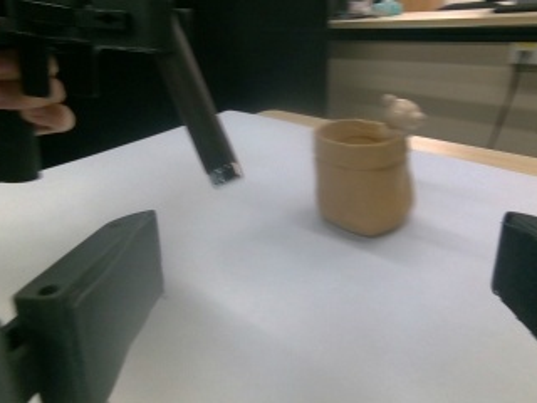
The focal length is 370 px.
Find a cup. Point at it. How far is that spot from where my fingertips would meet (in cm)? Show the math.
Where the fingertips would meet: pixel (322, 222), depth ≈ 11.2 cm
Cup: pixel (363, 180), depth ≈ 27.5 cm
Forward = object depth - fingertip depth = 27.5 - 11.2 = 16.3 cm
Right of the fingertips ≈ 4.4 cm
Down from the fingertips ≈ -2.2 cm
Straight-line distance = sqrt(forward^2 + right^2 + down^2) = sqrt(16.3^2 + 4.4^2 + (-2.2)^2) = 17.0 cm
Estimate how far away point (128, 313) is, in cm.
7.5
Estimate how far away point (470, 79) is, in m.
1.352
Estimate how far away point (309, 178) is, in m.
0.403
